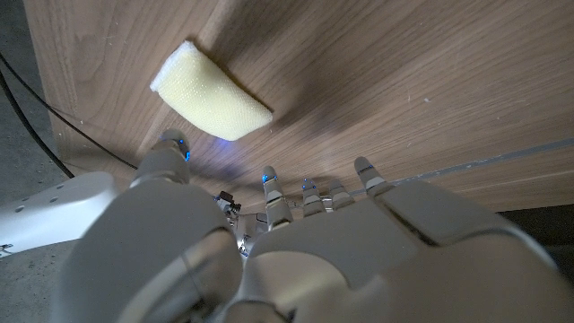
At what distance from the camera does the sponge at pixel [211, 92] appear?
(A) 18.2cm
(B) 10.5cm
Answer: (A)
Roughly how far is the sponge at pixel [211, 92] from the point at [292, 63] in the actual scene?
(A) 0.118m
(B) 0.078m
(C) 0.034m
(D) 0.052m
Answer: (B)
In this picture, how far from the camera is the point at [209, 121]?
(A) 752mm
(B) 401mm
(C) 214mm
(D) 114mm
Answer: (C)
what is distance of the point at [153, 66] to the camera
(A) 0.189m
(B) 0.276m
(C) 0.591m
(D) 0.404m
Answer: (A)
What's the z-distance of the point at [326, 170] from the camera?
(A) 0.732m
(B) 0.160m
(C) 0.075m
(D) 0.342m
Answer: (D)
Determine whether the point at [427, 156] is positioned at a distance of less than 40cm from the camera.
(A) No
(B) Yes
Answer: (B)
